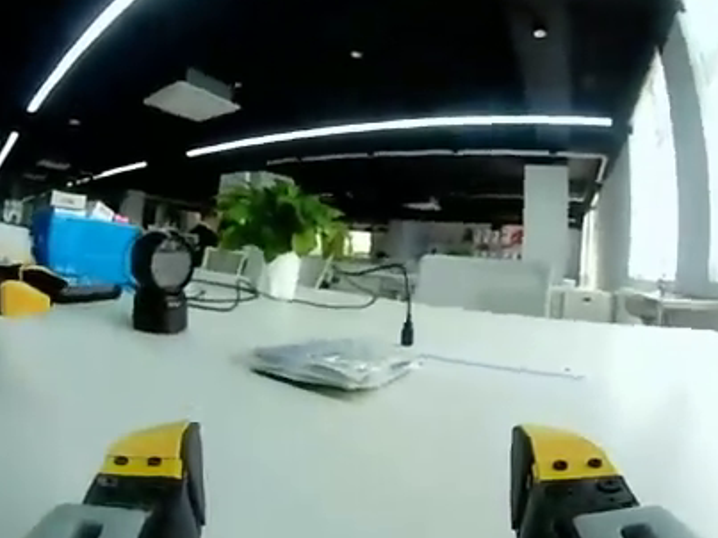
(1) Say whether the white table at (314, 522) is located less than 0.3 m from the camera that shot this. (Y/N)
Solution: Y
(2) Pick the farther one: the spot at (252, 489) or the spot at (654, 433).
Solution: The spot at (654, 433)
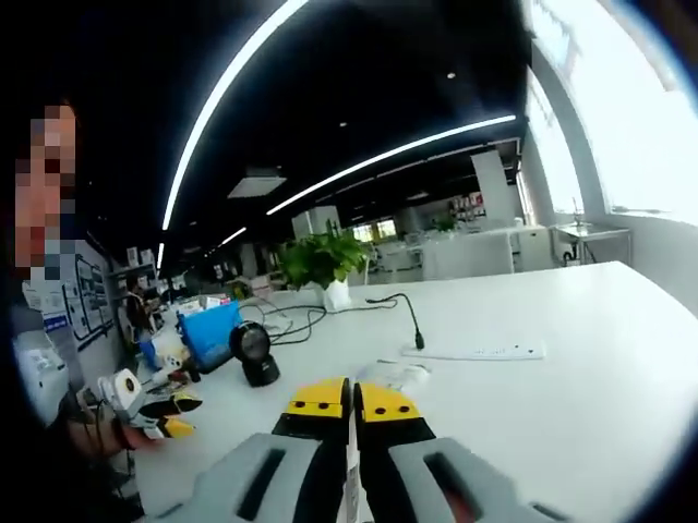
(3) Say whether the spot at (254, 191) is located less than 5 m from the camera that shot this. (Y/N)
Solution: Y
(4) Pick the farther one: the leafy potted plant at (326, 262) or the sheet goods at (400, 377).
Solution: The leafy potted plant
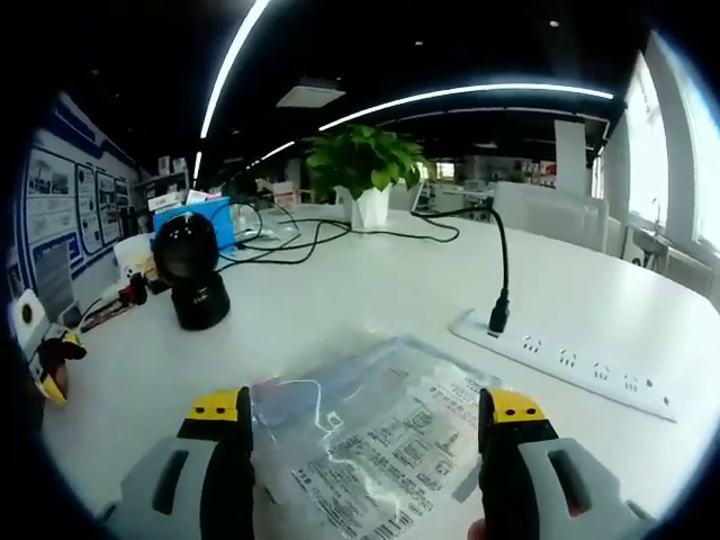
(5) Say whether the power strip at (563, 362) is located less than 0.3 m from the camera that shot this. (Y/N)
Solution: Y
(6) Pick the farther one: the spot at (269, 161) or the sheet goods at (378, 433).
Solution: The spot at (269, 161)
